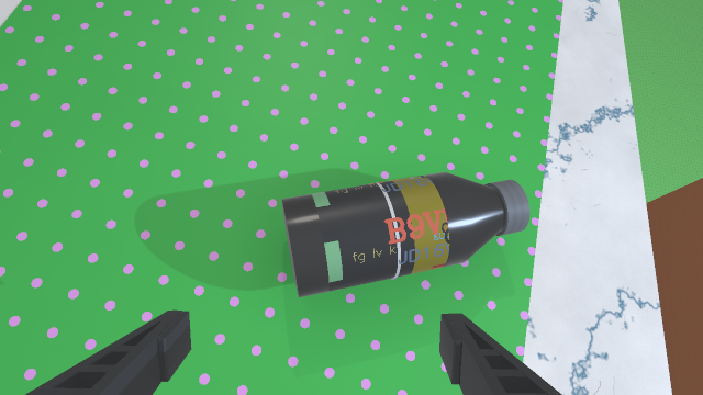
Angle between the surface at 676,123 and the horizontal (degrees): 0
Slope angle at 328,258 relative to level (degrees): 33
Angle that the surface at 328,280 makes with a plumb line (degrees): 28
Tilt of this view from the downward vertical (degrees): 22
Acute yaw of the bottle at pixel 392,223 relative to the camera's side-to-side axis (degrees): 13
